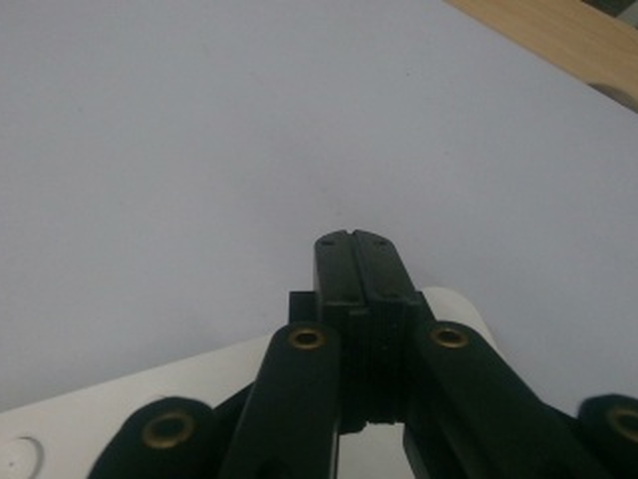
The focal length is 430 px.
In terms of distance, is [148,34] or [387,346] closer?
[387,346]

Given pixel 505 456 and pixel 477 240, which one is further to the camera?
pixel 477 240

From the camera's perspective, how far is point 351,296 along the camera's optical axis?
0.078 m

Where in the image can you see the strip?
[130,400]

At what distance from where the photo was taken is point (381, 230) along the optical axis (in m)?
0.207

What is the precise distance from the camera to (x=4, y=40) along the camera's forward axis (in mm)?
251

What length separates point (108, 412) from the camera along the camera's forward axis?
0.445 ft

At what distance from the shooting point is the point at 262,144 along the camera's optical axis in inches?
8.89

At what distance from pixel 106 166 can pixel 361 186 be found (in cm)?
12.9

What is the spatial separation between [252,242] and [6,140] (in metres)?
0.143

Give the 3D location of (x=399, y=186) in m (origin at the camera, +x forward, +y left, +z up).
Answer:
(0.218, -0.040, 0.026)

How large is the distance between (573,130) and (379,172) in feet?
0.371

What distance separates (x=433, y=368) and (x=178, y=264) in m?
0.152

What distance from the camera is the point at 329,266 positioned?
87 mm

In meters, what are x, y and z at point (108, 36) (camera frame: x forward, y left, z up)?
(0.257, 0.128, 0.123)

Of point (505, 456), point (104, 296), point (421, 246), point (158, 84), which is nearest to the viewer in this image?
point (505, 456)

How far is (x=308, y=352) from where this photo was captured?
6.9 centimetres

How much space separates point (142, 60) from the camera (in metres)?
0.249
